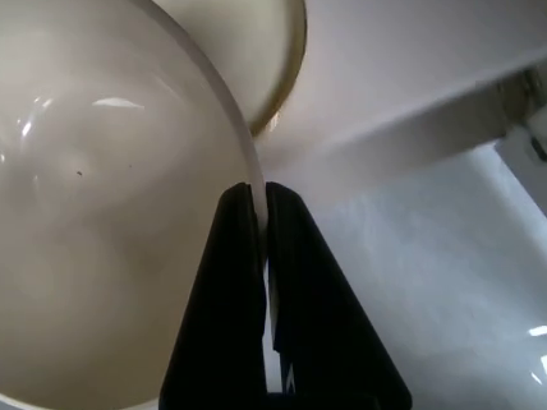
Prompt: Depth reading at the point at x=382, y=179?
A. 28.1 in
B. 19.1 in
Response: B

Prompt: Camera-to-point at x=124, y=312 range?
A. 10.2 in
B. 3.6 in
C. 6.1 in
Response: C

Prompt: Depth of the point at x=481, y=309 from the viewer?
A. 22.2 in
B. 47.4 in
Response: A

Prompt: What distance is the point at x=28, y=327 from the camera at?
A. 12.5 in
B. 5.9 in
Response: B

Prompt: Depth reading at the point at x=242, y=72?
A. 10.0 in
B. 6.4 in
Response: A

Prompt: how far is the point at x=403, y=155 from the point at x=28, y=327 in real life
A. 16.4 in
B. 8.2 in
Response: A

